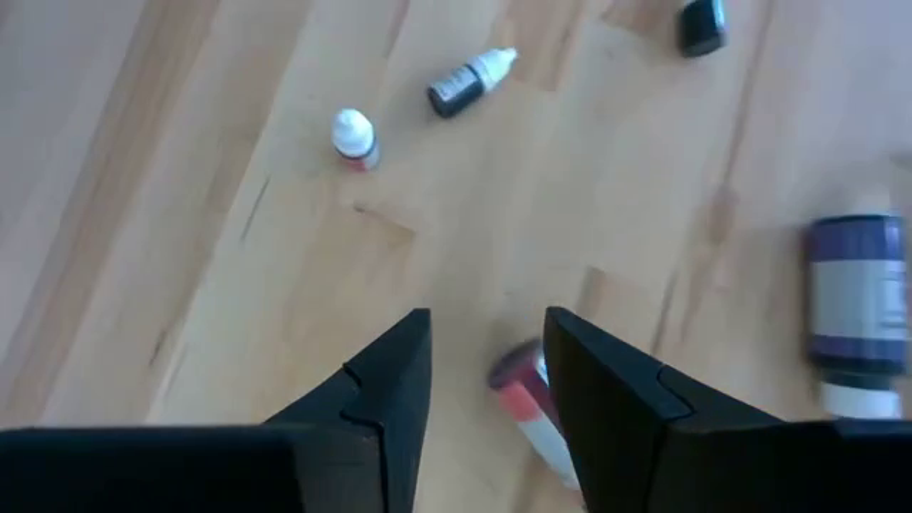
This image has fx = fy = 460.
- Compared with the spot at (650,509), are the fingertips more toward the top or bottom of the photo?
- top
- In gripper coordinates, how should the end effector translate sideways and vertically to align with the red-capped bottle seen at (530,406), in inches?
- right by 0.9 in and down by 2.8 in
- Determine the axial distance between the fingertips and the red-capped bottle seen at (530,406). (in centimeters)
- 6.2 cm
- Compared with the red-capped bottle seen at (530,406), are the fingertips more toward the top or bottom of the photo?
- top
